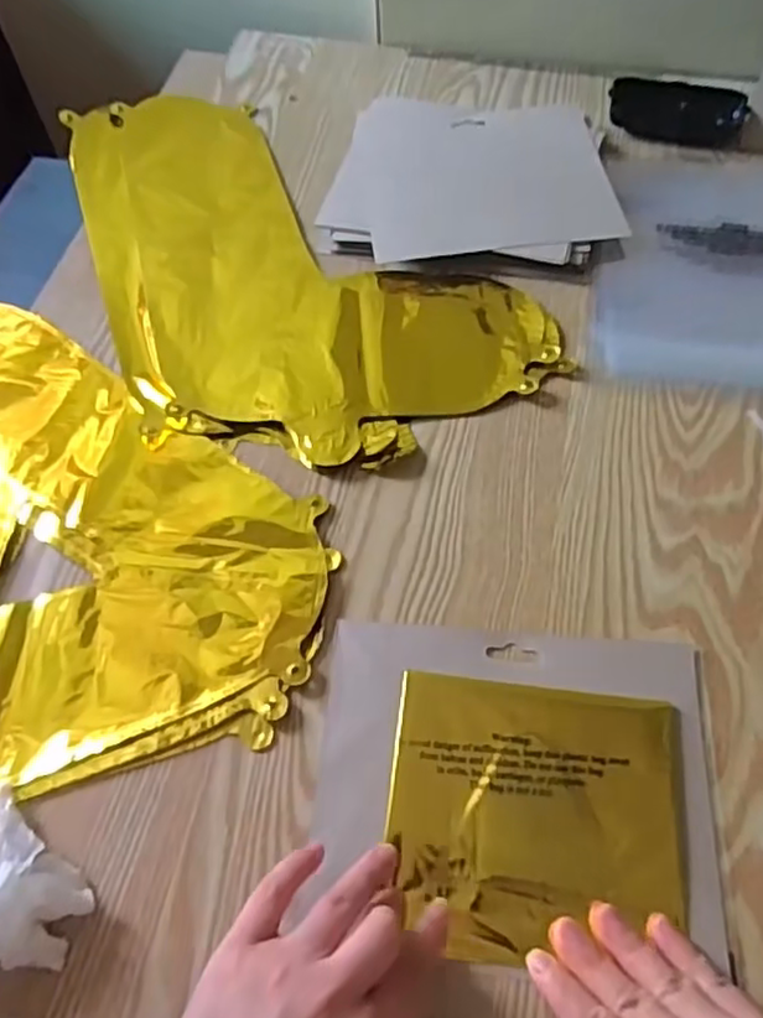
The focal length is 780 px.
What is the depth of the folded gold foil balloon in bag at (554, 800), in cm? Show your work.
Edges: (386, 817), (682, 817)
Actual size ≈ 14.4 cm
Size in the image = 682 − 386 = 296 px
Depth = focal length × actual size ÷ size in the image = 780 × 14.4 ÷ 296 = 37.9 cm
